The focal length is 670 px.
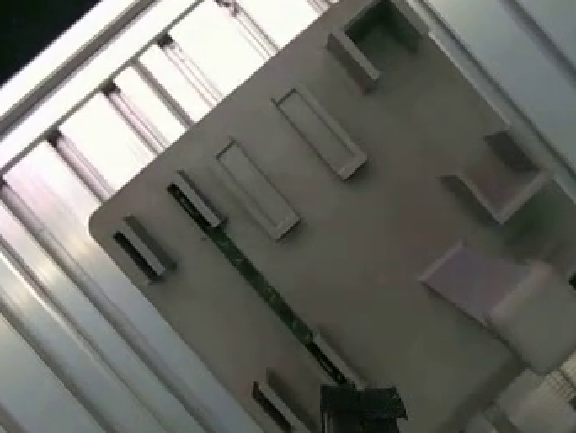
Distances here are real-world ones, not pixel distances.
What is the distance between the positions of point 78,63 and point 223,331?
167mm

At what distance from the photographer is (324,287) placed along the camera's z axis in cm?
36.2

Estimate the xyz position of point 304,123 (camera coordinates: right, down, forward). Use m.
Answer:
(0.009, -0.049, 0.349)

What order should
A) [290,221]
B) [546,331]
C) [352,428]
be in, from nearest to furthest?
[352,428] < [546,331] < [290,221]

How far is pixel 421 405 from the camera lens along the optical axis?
366mm

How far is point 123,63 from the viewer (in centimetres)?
36.4

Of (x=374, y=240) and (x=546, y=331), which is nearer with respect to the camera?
(x=546, y=331)

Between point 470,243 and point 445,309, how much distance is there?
3.8 cm

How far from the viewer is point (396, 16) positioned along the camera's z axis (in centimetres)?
32.8

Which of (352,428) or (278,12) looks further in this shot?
(278,12)

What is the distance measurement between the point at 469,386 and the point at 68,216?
9.32 inches

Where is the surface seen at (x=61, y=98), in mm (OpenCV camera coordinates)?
(-124, -65, 365)

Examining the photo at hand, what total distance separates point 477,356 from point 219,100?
0.198 m

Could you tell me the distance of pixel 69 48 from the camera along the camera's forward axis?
0.363 metres

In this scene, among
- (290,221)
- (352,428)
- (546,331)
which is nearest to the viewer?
(352,428)

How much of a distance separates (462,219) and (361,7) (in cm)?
12.6

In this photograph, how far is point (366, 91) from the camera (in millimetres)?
355

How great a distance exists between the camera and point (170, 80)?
364mm

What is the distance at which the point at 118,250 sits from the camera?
34.2cm

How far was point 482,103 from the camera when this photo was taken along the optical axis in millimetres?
355

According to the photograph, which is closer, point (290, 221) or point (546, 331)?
point (546, 331)

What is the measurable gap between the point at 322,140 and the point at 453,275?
9.6 centimetres

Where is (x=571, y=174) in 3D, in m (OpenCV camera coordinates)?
(0.159, -0.023, 0.365)
